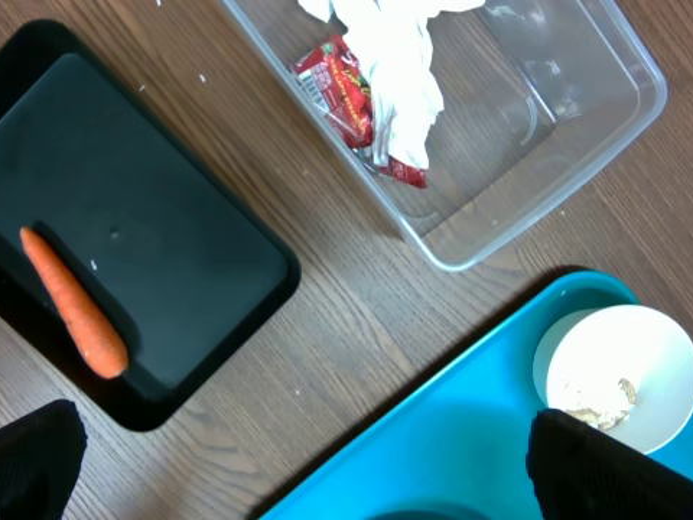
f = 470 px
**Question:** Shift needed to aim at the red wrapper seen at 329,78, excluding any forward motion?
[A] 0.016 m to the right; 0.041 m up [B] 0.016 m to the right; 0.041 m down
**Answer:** A

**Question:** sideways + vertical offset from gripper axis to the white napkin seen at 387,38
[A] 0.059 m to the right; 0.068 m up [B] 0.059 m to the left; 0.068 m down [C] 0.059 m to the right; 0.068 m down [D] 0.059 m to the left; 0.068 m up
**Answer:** A

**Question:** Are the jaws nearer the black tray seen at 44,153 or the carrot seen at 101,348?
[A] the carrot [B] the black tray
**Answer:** A

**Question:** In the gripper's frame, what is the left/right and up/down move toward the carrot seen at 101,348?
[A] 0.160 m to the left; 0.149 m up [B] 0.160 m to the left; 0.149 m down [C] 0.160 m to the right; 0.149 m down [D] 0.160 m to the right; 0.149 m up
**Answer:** B

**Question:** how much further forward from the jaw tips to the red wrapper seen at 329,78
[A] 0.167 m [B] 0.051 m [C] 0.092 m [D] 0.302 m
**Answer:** D

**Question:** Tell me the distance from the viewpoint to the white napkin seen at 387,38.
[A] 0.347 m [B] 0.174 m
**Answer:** A

